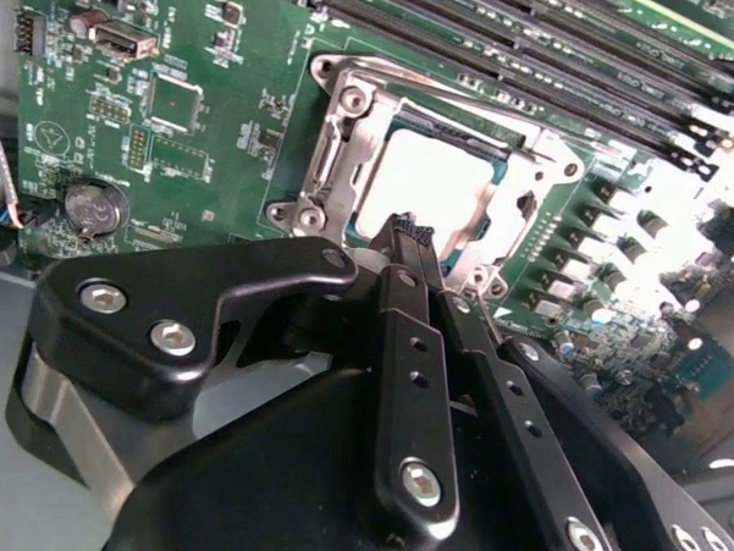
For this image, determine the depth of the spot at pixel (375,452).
0.066 m
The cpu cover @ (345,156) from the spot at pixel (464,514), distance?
0.126 m
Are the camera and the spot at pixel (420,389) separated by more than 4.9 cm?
yes
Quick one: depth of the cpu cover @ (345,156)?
0.168 m
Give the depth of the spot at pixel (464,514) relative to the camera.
0.070 m
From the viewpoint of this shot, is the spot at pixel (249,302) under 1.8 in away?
no
